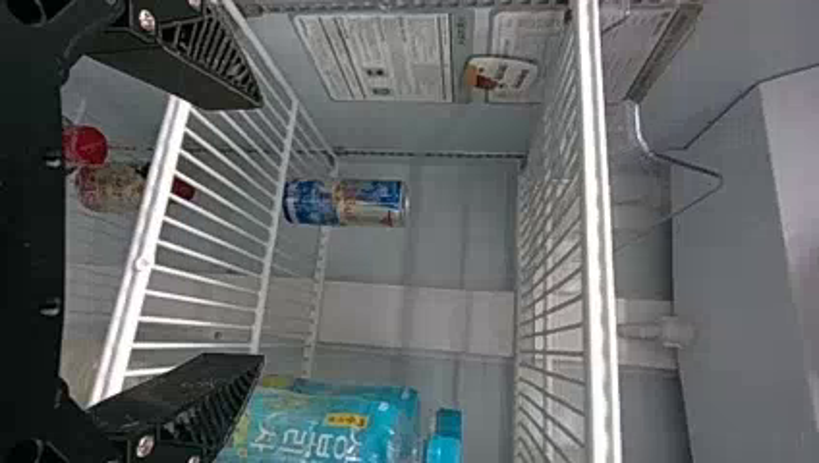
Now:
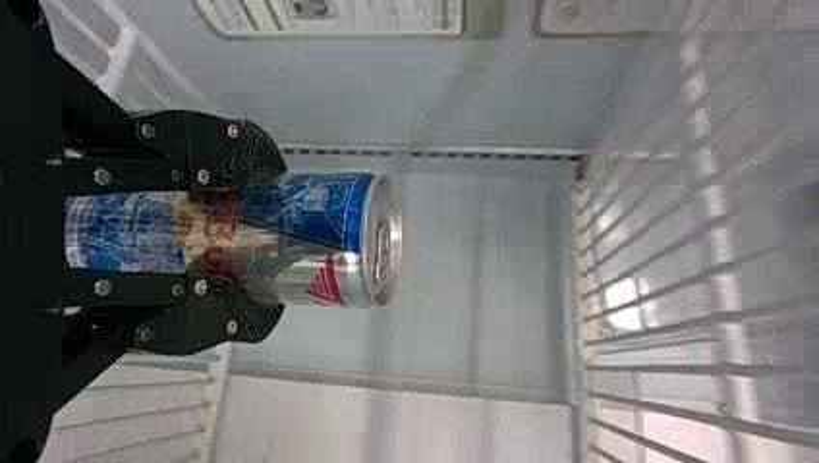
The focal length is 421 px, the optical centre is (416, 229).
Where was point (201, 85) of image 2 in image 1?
[316, 121]
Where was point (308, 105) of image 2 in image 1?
[370, 130]
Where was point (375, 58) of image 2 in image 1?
[410, 110]
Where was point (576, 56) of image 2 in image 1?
[508, 111]
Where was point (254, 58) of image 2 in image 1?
[348, 110]
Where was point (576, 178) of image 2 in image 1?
[520, 168]
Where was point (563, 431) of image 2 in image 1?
[508, 305]
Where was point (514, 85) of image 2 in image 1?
[480, 122]
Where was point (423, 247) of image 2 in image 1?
[433, 209]
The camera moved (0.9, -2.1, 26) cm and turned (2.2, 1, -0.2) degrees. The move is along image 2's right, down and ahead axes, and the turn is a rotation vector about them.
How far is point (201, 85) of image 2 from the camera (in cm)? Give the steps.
Same point in image 1: (316, 121)
Lens distortion: small
Without the rotation = (316, 121) rotated by (-2.2, -1, 0.2) degrees = (309, 137)
Disparity in x = 309 - 201 = 108 px
Pixels from centre = 309 - 416 = -107 px
Depth = (focal length * move right - pixels from centre * move ahead) / disparity = (421 * 0.9 - (-107) * 26) / 108 = (378.9 - (-2782)) / 108 = 3160.9 / 108 = 29.3 cm
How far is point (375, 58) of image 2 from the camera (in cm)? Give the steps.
Same point in image 1: (410, 110)
Lens distortion: small
Without the rotation = (410, 110) rotated by (-2.2, -1, 0.2) degrees = (403, 127)
Disparity in y = 127 - 58 = 69 px
Pixels from centre = 127 - 229 = -102 px
Depth = (focal length * move down - pixels from centre * move ahead) / disparity = (421 * (-2.1) - (-102) * 26) / 69 = (-884.1 - (-2652)) / 69 = 1767.9 / 69 = 25.6 cm
